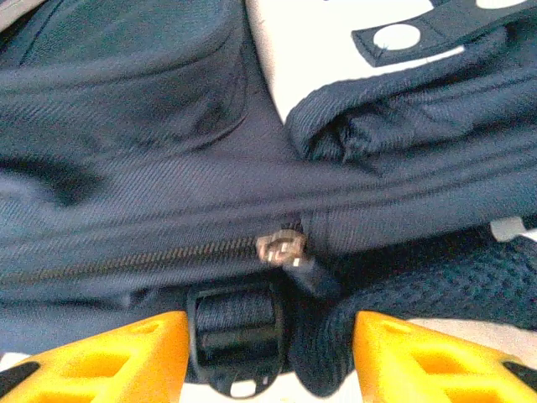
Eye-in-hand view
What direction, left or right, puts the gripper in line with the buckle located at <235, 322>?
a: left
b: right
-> a
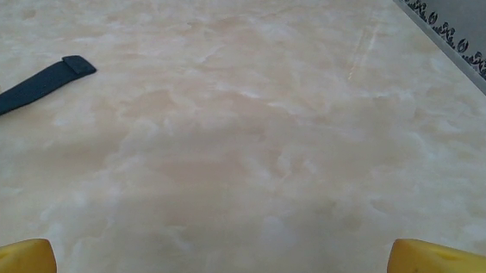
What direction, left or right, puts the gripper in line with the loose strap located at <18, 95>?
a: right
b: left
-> b
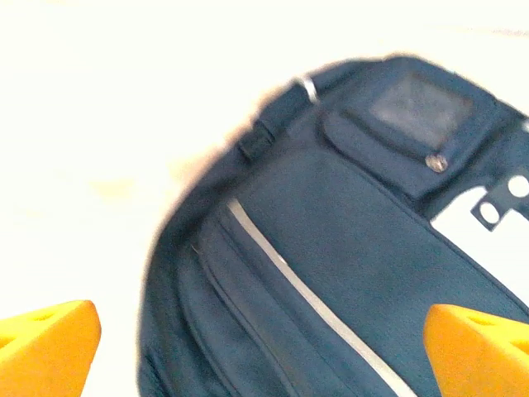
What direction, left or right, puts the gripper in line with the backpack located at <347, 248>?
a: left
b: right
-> b
